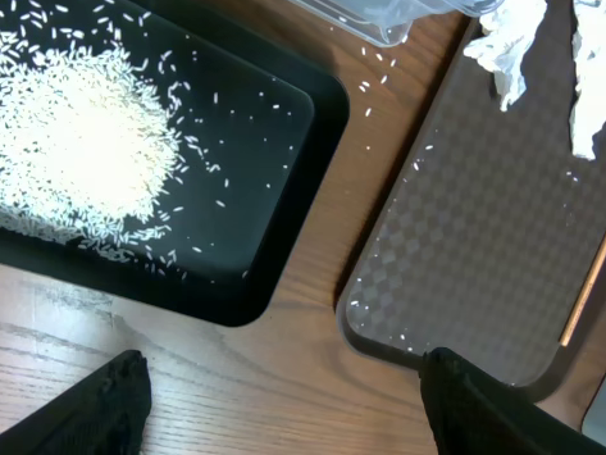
[request] How far are the gripper fingertips from the black tray located at (274, 153)? A rough figure will do.
[reply] 233 millimeters
